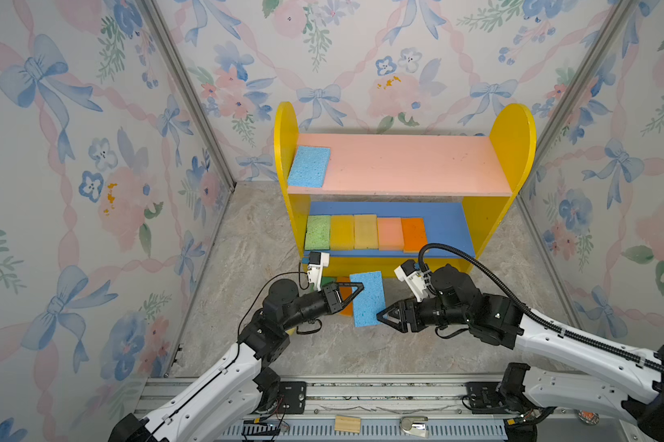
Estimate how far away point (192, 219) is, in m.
1.011
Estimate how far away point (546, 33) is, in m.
0.840
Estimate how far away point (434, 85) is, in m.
0.958
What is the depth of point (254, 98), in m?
0.979
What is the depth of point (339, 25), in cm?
82.9
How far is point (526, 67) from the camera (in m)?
0.917
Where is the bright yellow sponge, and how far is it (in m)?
(342, 236), 0.873 m
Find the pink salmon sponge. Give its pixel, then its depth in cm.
(390, 238), 85.9 cm
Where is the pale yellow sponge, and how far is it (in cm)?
(365, 226), 89.2 cm
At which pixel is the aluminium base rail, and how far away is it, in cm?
(447, 408), 74.4 cm
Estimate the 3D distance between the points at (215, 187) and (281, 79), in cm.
49.2
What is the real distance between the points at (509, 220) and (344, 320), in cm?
70.5
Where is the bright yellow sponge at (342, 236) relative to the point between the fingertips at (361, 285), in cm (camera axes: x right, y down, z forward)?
-5.2, -10.7, 14.9
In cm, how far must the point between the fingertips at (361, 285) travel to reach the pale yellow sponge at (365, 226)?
21.7
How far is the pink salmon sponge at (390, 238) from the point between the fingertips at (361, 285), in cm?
18.9
